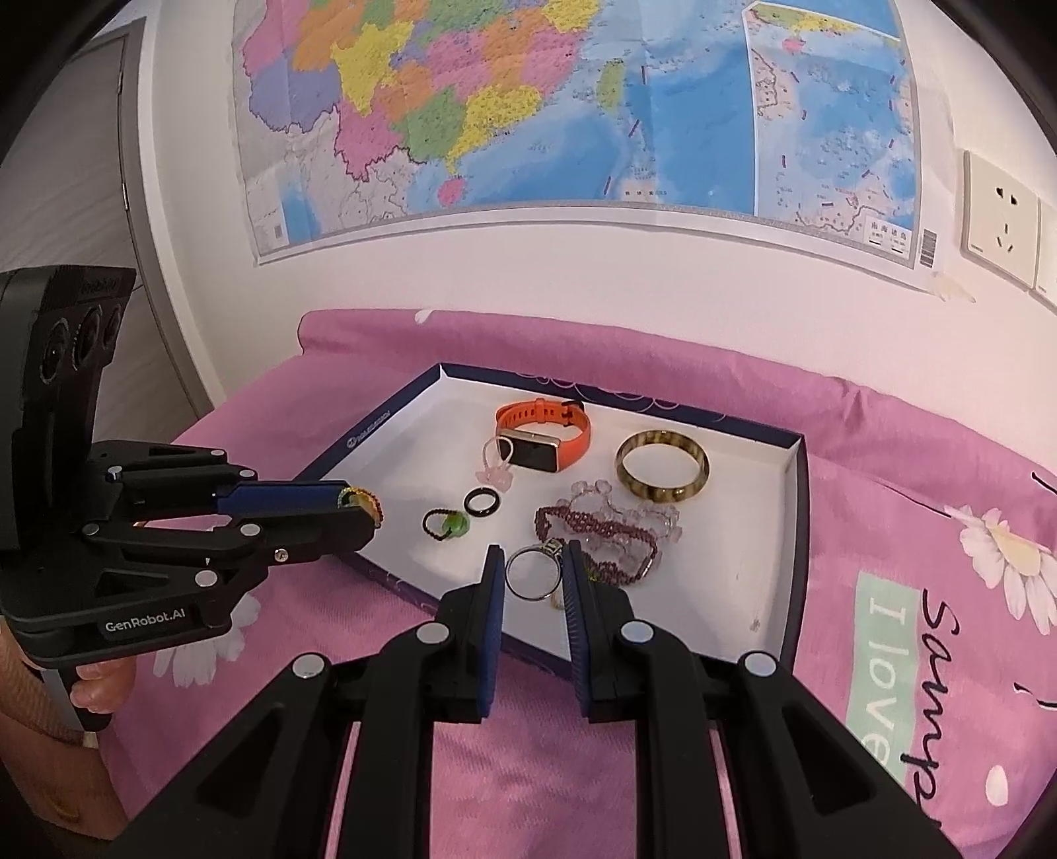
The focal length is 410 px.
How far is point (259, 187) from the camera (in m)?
0.45
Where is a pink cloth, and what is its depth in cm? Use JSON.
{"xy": [534, 782], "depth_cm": 12.5}
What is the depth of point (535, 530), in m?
0.23
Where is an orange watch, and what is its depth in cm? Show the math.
Location: (522, 448)
Endpoints: (496, 431), (590, 439)
Apparent size = sqrt((590 - 496)**2 + (439 - 431)**2) = 94 px
Actual size ~ 6.2 cm
Distance = focal length * actual size / apparent size = 410 * 6.2 / 94 = 27.0 cm
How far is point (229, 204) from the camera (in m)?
0.52
